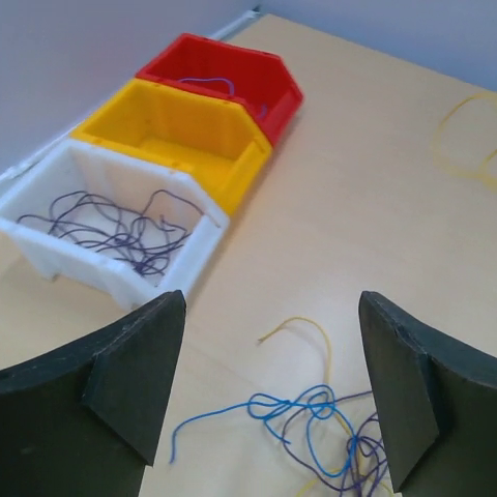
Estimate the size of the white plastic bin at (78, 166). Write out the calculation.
Physical size ≈ 18.6 cm
Edge pixels: (15, 186), (207, 261)
Size in the image = sqrt((207 - 15)^2 + (261 - 186)^2) = 206 px
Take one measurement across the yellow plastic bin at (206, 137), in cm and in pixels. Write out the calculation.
Physical size ≈ 18.2 cm
Edge pixels: (112, 98), (258, 171)
Size in the image = sqrt((258 - 112)^2 + (171 - 98)^2) = 163 px
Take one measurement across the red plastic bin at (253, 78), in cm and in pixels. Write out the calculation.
Physical size ≈ 18.2 cm
Edge pixels: (167, 46), (295, 111)
Size in the image = sqrt((295 - 167)^2 + (111 - 46)^2) = 144 px
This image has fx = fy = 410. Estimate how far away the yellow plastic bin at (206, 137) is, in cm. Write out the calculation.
Depth = focal length * physical size / size in the image = 410 * 18.2 / 163 = 45.8 cm
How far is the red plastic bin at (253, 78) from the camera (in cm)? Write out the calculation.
Depth = focal length * physical size / size in the image = 410 * 18.2 / 144 = 51.8 cm
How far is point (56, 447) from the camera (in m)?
0.067
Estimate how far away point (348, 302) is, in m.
0.405
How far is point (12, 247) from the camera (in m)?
0.418
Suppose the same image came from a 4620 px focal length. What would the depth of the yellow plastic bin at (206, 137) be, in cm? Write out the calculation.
Depth = focal length * physical size / size in the image = 4620 * 18.2 / 163 = 515.9 cm
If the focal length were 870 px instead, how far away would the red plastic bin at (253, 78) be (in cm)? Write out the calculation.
Depth = focal length * physical size / size in the image = 870 * 18.2 / 144 = 110.0 cm
